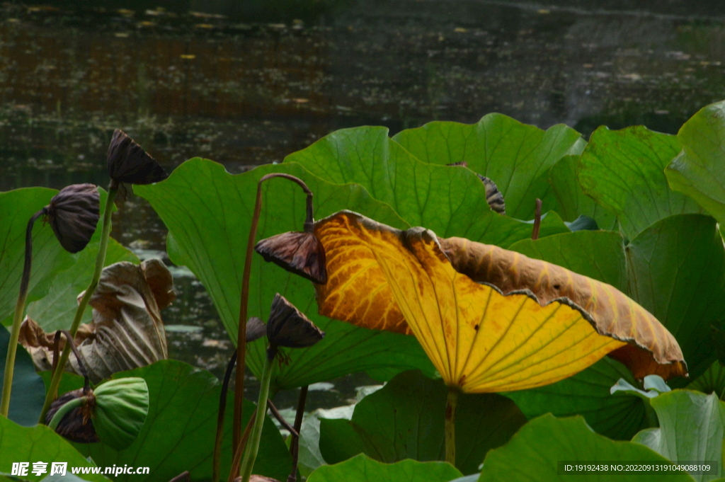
Query: Pick the nearer of the green lotus leaf seen at (221, 261) and the dried seed pod seen at (296, 254). Tell me briefly.
Result: Going with the dried seed pod.
Query: Pick the nearer of the point at (270, 279) and the leaf stalk seen at (245, 301). Tell me briefly.
Result: Going with the leaf stalk seen at (245, 301).
Query: Pick the nearer of the lotus seed pod seen at (120, 411) and the point at (371, 354). Tell me briefly.
Result: Going with the lotus seed pod seen at (120, 411).
Query: What's the camera's distance to the point at (679, 226)? (in metres) Tell me briefly.
Result: 1.77m or so.
Query: depth of the point at (539, 347)
(in metres) Tell me briefly.
Result: Somewhere near 1.59m.
